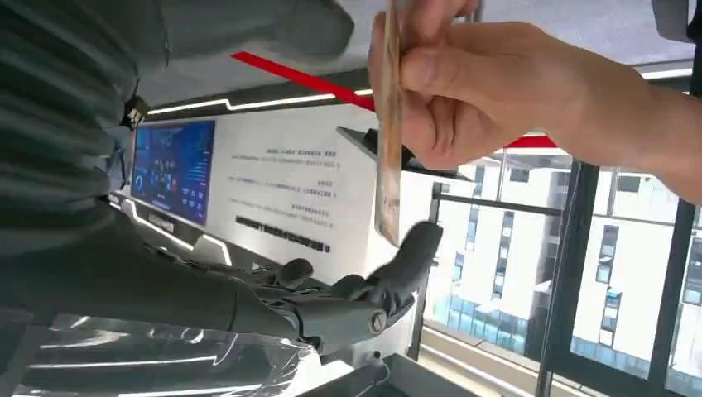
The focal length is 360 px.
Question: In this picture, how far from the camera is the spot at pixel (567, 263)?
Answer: 2.791 m.

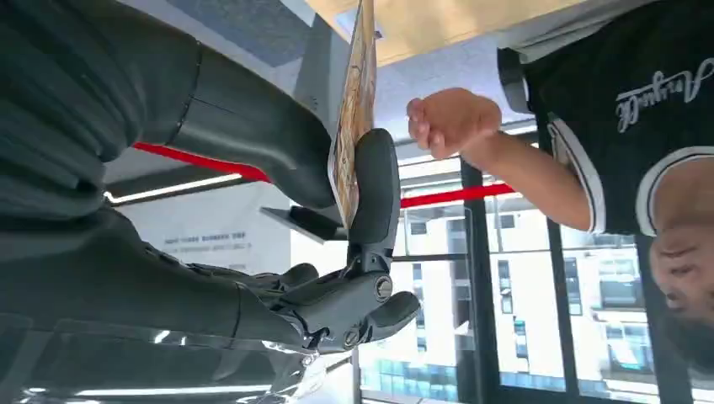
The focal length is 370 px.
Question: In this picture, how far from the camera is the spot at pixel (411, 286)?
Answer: 3.745 m.

